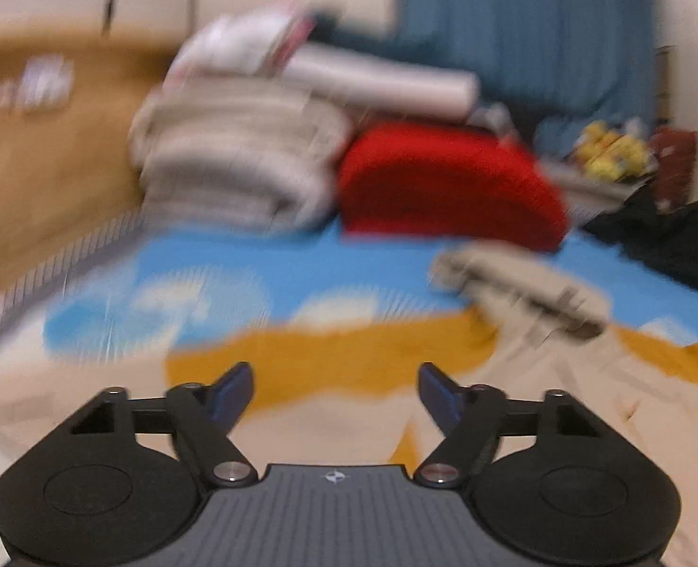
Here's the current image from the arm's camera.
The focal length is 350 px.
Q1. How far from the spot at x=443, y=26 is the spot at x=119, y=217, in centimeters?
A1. 186.2

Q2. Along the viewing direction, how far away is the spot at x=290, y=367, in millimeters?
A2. 384

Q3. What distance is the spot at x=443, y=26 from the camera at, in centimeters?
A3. 152.8

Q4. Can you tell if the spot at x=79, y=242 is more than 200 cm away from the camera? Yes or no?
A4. no

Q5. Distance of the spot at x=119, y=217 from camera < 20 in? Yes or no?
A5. no

